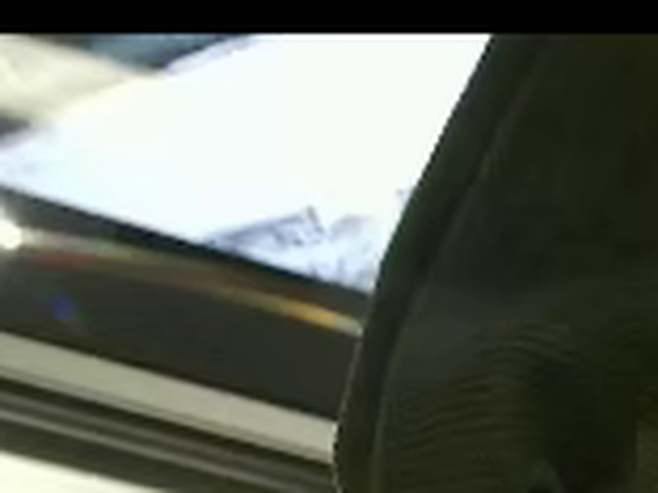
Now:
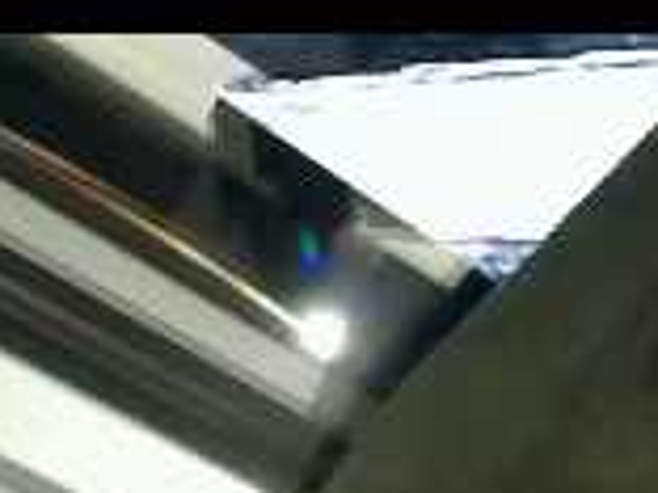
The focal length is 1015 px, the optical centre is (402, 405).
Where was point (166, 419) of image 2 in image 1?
[50, 450]
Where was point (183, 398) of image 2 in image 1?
[57, 429]
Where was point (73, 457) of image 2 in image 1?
out of view
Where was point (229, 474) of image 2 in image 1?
[122, 485]
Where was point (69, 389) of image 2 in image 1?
out of view
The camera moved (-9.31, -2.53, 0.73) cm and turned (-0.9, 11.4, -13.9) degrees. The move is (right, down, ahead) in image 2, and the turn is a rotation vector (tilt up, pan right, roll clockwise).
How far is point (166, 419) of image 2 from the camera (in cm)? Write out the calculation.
In image 1: (50, 450)
Lens distortion: small
Without the rotation = (50, 450) rotated by (0.9, -11.4, 13.9) degrees = (-193, 317)
Disparity in x = -193 - 166 = -359 px
Pixels from centre = -193 - 402 = -595 px
Depth = (focal length × move right - pixels from centre × move ahead) / disparity = (1015 × (-9.31) - (-595) × 0.73) / (-359) = (-9449.65 - (-434.35)) / (-359) = -9015.3 / (-359) = 25.1 cm
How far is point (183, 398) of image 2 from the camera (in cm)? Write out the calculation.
In image 1: (57, 429)
Lens distortion: small
Without the rotation = (57, 429) rotated by (0.9, -11.4, 13.9) degrees = (-179, 297)
Disparity in x = -179 - 183 = -362 px
Pixels from centre = -179 - 402 = -581 px
Depth = (focal length × move right - pixels from centre × move ahead) / disparity = (1015 × (-9.31) - (-581) × 0.73) / (-362) = (-9449.65 - (-424.13)) / (-362) = -9025.52 / (-362) = 24.9 cm
